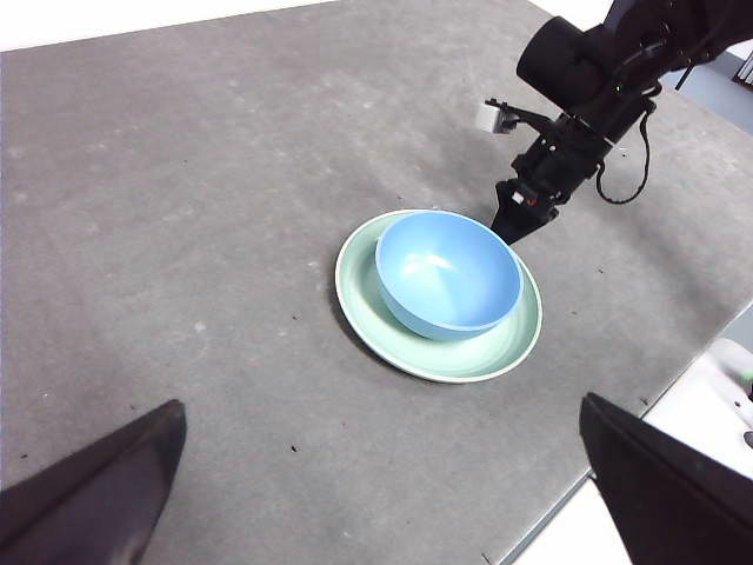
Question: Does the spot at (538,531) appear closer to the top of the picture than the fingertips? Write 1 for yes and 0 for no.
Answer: 0

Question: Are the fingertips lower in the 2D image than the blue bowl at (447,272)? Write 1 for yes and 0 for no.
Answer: 1

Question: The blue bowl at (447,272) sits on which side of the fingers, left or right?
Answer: right

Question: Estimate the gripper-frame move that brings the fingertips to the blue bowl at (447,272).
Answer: 0.062 m to the right; 0.107 m down; 0.403 m forward

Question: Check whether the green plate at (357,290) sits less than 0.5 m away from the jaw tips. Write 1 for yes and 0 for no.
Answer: 1

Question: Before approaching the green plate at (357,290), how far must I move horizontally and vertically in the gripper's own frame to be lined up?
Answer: 0.028 m to the left; 0.111 m down

